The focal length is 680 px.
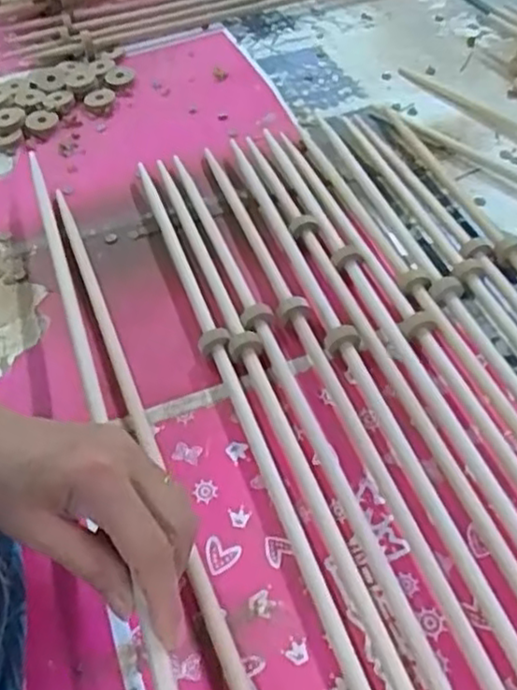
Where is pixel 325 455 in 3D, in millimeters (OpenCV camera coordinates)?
(43, 71, 451)

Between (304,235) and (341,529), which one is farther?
(304,235)

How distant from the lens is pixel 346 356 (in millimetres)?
491

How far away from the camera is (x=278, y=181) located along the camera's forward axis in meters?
0.63

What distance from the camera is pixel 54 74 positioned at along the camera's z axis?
75.9cm

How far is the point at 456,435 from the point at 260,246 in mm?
227

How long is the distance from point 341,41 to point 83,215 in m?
0.42

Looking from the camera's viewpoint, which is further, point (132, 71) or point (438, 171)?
point (132, 71)

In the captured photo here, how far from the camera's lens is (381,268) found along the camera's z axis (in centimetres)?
54.0

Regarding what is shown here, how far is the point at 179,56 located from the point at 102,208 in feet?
0.91

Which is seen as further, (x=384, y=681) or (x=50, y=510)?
(x=384, y=681)

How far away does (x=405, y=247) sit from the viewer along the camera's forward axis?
56.2 cm

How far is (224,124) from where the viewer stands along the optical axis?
0.70 meters

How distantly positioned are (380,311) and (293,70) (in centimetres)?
38.9

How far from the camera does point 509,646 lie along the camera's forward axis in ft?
1.24

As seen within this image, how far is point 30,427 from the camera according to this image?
0.36 m

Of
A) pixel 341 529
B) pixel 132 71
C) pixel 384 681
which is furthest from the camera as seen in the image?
pixel 132 71

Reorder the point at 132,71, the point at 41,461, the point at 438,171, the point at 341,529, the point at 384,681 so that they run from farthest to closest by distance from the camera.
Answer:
the point at 132,71 → the point at 438,171 → the point at 341,529 → the point at 384,681 → the point at 41,461

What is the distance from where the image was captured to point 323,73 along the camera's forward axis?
766mm

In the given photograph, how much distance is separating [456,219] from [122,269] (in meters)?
0.29

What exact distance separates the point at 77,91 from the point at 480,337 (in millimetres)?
518

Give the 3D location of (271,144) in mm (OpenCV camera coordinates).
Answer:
(13, -200, 663)

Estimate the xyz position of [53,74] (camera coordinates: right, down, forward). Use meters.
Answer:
(-0.238, -0.314, 0.759)
